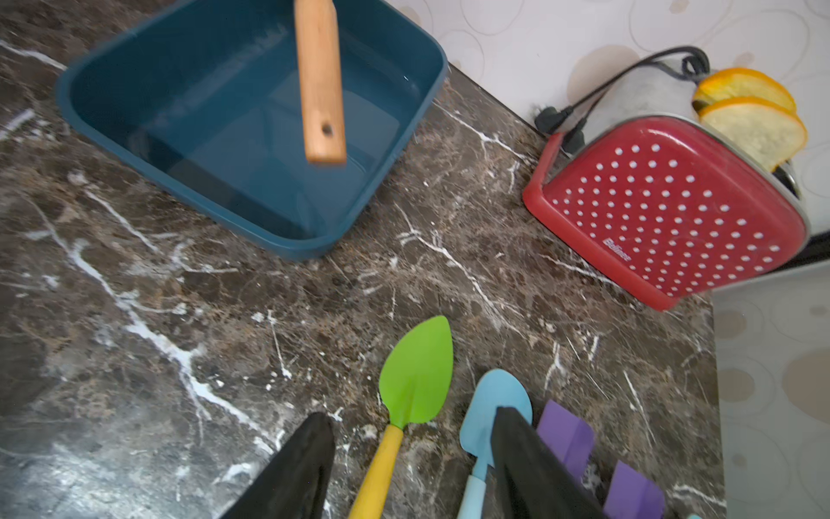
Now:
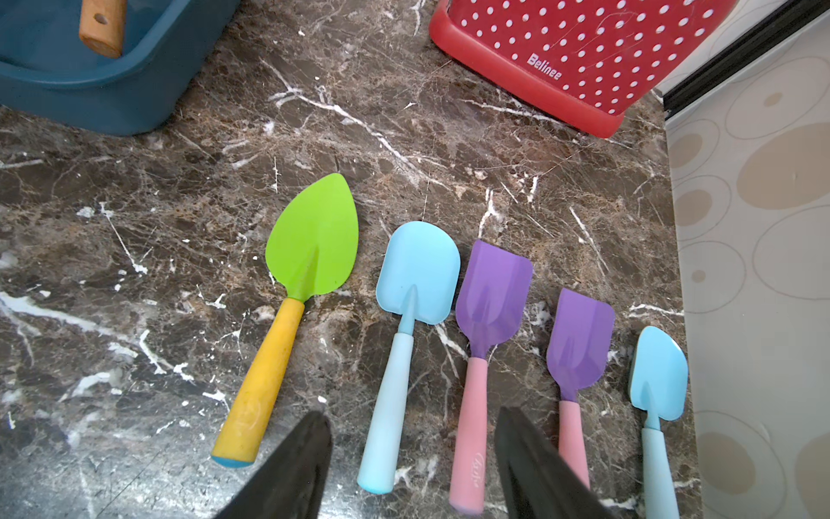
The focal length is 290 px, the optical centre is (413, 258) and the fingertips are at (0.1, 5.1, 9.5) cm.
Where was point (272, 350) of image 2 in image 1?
[380, 475]
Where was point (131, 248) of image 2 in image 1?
[283, 353]
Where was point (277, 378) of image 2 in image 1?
[381, 505]
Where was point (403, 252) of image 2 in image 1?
[485, 397]
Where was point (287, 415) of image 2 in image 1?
out of view
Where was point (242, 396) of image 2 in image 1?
[355, 514]
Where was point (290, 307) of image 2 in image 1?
[395, 435]
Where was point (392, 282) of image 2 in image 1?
[473, 424]
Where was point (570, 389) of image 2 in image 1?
out of view
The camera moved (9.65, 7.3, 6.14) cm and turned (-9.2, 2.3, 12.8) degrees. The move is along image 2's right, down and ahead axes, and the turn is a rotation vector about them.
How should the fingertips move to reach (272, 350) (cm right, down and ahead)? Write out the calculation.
Match in image 1: (380, 475)
Lens distortion: small
With the camera's turn undone = (380, 475) rotated by (9.2, -2.3, -12.8) degrees = (412, 413)
Disparity in x = 412 − 272 = 140 px
Pixels from centre = 412 − 413 = -1 px
Depth = (focal length × move right − pixels from centre × move ahead) ÷ disparity = (290 × 9.65 − (-1) × 6.14) ÷ 140 = (2798.5 − (-6.14)) ÷ 140 = 2804.64 ÷ 140 = 20.0 cm
Right of the camera ≈ -9.8 cm
Down from the camera ≈ 5.9 cm
From the fingertips = (right, down, depth) − fingertips = (-9.8, 5.9, 20.0) − (0.1, 5.1, 9.5) = (-9.9, 0.8, 10.5) cm
Between the fingers? no
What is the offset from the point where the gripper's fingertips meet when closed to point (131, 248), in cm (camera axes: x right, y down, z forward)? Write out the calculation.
Match in image 1: (283, 353)
Lens distortion: small
With the camera's turn undone = (283, 353) rotated by (9.2, -2.3, -12.8) degrees = (294, 332)
Disparity in x = 294 − 131 = 163 px
Pixels from centre = 294 − 413 = -119 px
Depth = (focal length × move right − pixels from centre × move ahead) ÷ disparity = (290 × 9.65 − (-119) × 6.14) ÷ 163 = (2798.5 − (-730.66)) ÷ 163 = 3529.16 ÷ 163 = 21.7 cm
Right of the camera = (x − centre x) × depth ÷ focal length = (131 − 413) × 21.7 ÷ 290 = -21.1 cm
Down from the camera = (y − centre y) × depth ÷ focal length = (248 − 258) × 21.7 ÷ 290 = -0.7 cm
From the fingertips = (right, down, depth) − fingertips = (-21.1, -0.7, 21.7) − (0.1, 5.1, 9.5) = (-21.2, -5.8, 12.2) cm
Between the fingers? no
